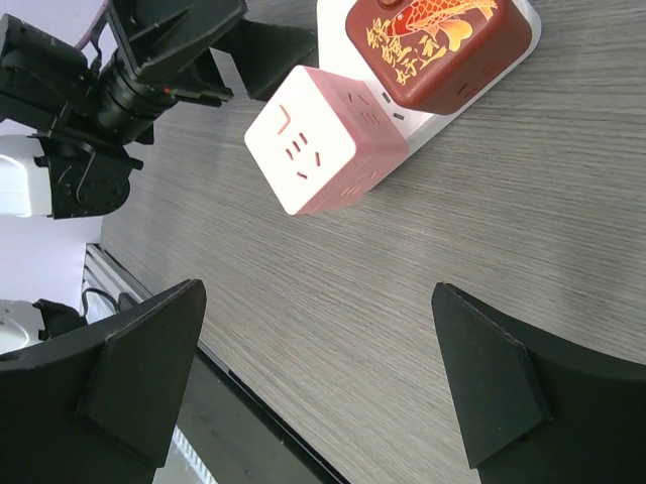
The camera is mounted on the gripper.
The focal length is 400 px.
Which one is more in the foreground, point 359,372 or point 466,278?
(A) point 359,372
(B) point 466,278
(B)
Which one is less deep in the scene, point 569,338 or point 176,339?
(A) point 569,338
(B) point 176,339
(B)
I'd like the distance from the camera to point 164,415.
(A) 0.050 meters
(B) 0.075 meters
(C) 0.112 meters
(C)
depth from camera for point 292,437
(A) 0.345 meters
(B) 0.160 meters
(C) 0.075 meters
(A)
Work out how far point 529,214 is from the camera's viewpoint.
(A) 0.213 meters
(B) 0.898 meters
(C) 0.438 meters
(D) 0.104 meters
(A)
